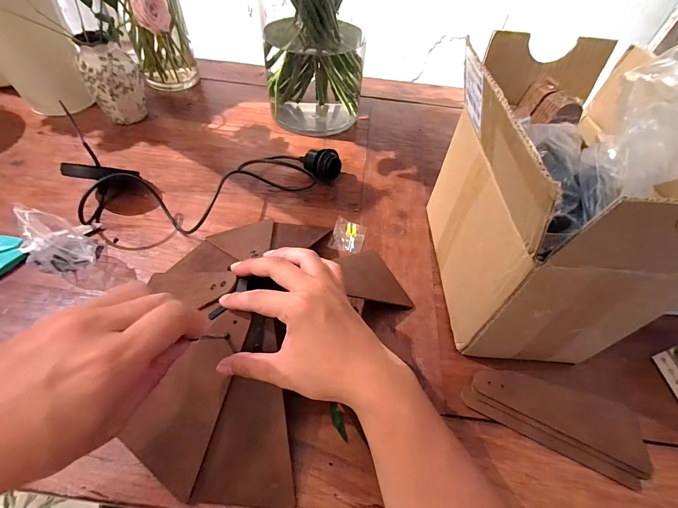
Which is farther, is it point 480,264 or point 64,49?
point 64,49

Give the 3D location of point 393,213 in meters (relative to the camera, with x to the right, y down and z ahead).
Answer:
(0.090, -0.067, 0.530)

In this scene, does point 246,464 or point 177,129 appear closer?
point 246,464

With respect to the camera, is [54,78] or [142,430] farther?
[54,78]

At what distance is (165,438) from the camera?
0.296 metres

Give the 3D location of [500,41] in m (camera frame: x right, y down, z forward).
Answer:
(0.177, -0.233, 0.353)

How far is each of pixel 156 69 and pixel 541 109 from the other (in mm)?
762

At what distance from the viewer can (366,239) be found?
488 mm

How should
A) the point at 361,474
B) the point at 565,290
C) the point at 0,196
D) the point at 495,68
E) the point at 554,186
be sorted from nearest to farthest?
the point at 554,186, the point at 565,290, the point at 361,474, the point at 495,68, the point at 0,196

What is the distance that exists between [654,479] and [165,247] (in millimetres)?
622

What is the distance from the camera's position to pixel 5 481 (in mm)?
153

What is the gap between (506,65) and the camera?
14.15 inches

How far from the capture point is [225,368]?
0.279 metres

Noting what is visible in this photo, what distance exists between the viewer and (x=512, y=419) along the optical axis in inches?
13.46

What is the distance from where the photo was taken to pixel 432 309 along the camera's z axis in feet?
1.379

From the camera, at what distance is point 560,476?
1.039 ft

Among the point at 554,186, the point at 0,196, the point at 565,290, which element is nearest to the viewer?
the point at 554,186

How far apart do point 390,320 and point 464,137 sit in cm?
24.2

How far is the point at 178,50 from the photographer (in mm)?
720

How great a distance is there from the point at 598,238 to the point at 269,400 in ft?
1.034

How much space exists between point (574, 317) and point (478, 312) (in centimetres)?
8.3

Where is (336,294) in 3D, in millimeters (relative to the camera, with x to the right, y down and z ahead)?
(-2, 36, 286)

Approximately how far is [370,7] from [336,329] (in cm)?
147.2
